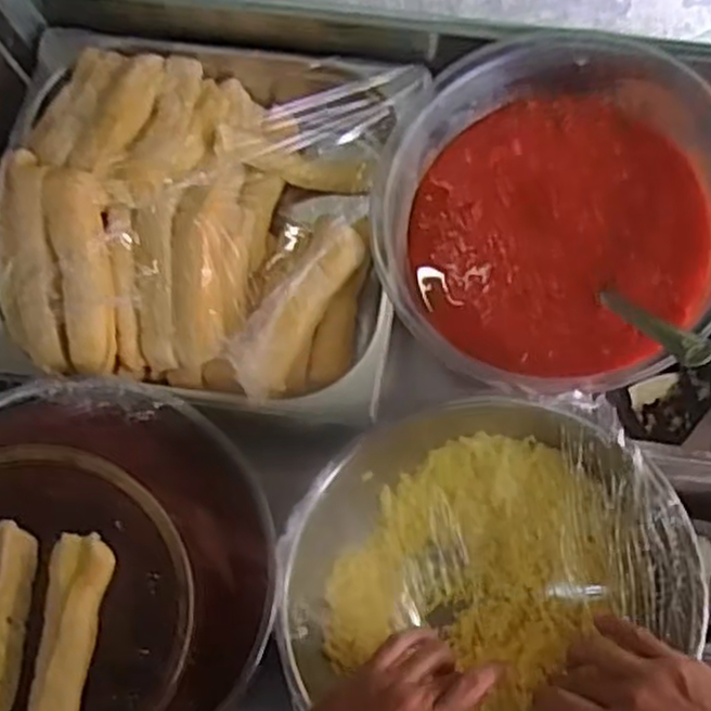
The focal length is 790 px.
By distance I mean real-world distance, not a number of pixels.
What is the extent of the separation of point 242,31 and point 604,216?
1.226 ft

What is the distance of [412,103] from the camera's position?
2.506 ft

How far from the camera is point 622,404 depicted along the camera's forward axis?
2.501 ft

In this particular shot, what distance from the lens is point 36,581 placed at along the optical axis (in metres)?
0.604

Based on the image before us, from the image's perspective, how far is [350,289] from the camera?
0.746 meters

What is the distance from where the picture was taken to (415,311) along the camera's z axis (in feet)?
2.182

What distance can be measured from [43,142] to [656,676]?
647 millimetres

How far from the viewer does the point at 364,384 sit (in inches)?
27.24

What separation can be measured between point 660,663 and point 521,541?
165mm

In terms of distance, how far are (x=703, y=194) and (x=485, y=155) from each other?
0.607 ft

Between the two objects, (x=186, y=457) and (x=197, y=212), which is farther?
(x=186, y=457)

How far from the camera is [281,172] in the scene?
2.649 feet

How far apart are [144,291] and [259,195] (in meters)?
0.140

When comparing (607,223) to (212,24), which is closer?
(607,223)

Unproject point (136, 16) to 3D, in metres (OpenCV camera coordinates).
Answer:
(-0.183, -0.281, 0.836)

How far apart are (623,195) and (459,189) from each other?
13.7 centimetres

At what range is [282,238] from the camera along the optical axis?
2.570 ft

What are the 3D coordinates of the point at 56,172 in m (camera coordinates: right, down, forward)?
(-0.234, -0.134, 0.744)

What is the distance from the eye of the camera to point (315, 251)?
2.422 feet

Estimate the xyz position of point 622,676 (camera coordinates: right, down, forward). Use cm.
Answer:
(17.8, 21.2, 48.0)
